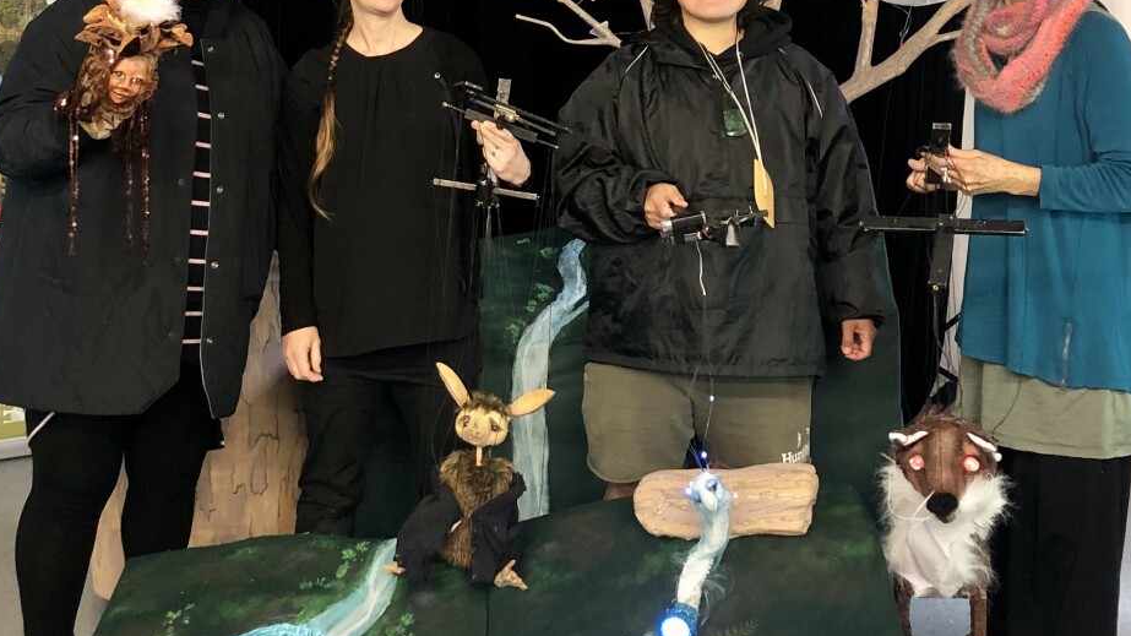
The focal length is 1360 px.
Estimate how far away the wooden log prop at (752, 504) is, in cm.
200.8
